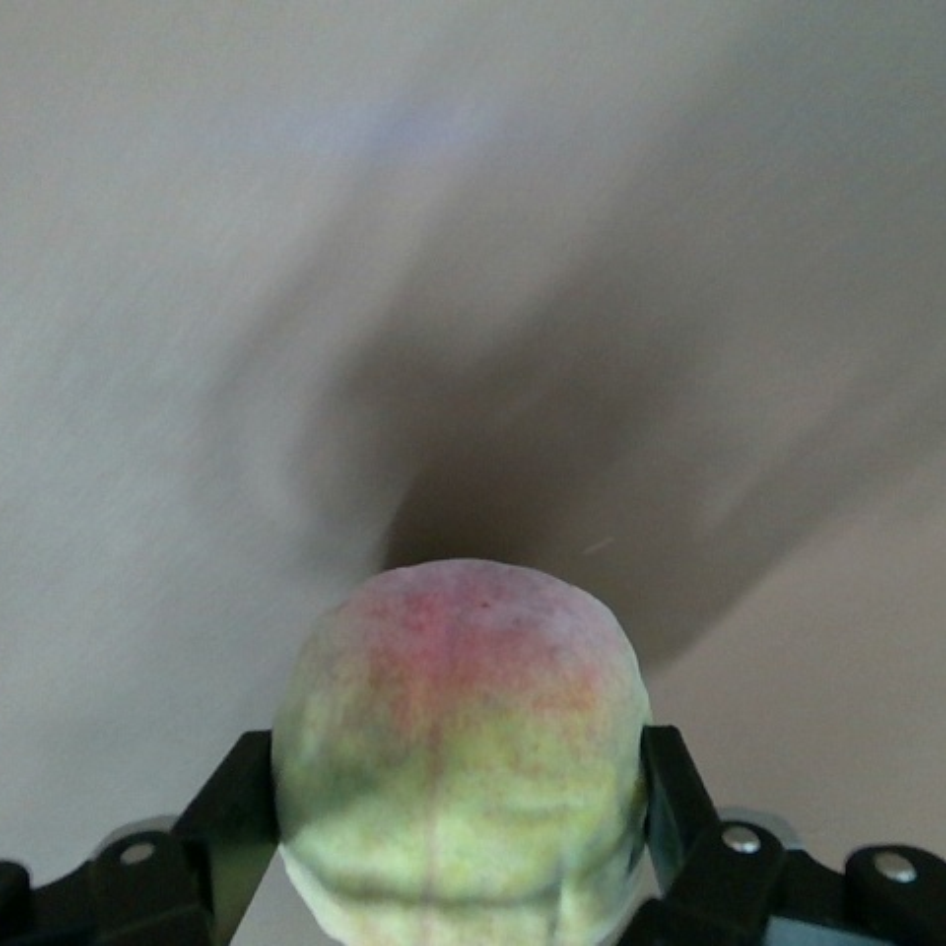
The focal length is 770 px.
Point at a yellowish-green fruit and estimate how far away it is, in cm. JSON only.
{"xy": [460, 793], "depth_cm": 12.0}
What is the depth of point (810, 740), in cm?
21.8
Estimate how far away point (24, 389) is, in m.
0.158
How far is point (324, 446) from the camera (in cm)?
16.8
